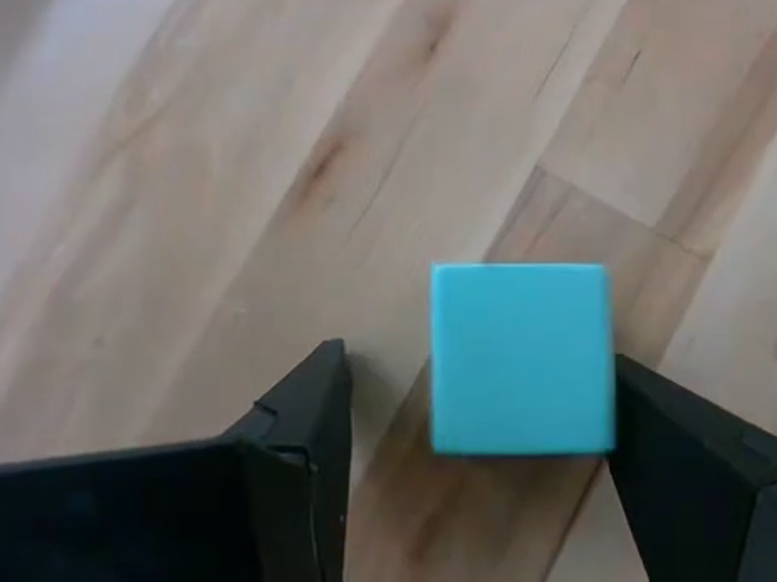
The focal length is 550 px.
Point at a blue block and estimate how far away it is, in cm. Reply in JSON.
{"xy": [522, 358], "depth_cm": 8.4}
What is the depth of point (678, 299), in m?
0.115
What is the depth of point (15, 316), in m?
0.111
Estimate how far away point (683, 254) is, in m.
0.116
